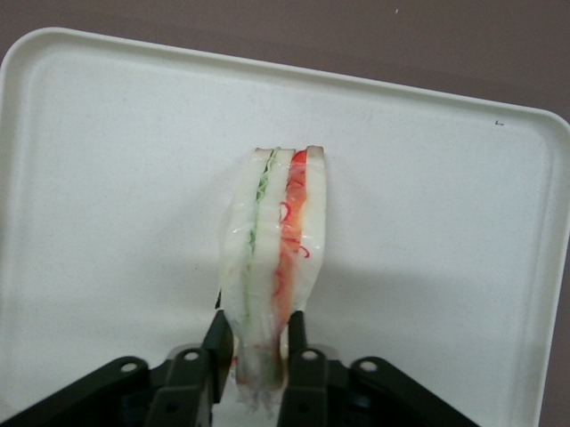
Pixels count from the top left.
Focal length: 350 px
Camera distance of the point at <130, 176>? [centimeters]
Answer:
22.4
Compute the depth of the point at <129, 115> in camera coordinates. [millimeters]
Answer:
223
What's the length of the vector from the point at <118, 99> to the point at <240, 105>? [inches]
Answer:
3.1
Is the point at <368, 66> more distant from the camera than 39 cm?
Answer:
no
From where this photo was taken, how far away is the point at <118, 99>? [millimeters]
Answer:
222
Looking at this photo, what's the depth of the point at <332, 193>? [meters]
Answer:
0.232
